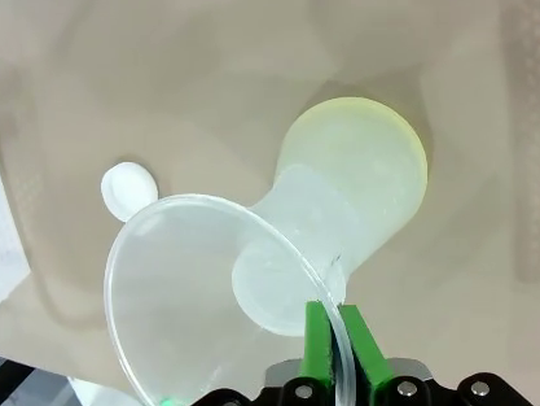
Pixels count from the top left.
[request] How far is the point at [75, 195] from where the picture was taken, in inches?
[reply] ~17.4 in
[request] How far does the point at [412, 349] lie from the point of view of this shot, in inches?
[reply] ~14.8 in
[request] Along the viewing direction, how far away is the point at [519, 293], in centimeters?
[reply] ~32.4 cm
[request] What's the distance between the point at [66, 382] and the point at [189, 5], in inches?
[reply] ~90.4 in
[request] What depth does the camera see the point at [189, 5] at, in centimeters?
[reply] ~33.0 cm
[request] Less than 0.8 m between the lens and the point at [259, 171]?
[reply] yep
